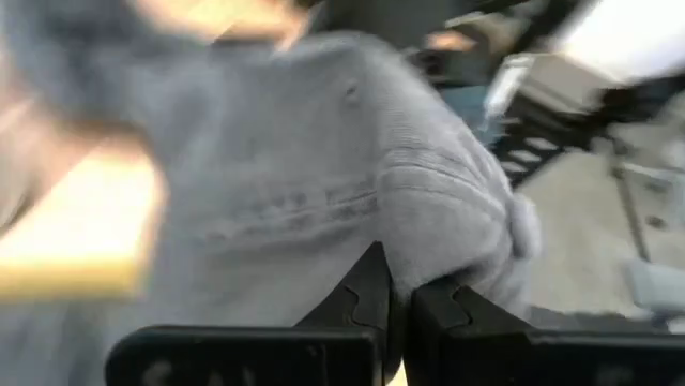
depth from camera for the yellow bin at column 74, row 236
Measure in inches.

Roughly 13.2 in

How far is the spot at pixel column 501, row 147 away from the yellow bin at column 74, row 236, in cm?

Roughly 77.6 cm

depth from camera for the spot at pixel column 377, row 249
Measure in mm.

Roughly 95 mm

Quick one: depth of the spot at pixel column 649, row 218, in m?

Roughly 2.280 m

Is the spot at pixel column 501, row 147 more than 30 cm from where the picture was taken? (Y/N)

Y

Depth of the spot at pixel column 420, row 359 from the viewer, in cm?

Roughly 6.5 cm

